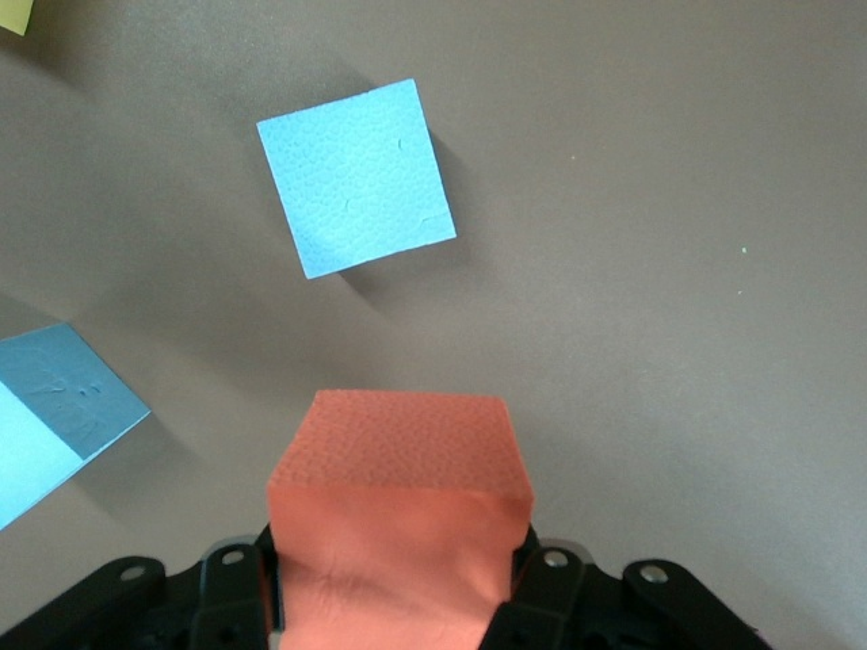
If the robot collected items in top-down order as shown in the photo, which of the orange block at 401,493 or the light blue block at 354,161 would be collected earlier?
The light blue block.
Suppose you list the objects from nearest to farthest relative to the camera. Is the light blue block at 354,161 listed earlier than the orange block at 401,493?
No.
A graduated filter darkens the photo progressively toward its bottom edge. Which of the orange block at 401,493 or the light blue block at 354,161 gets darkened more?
The orange block.
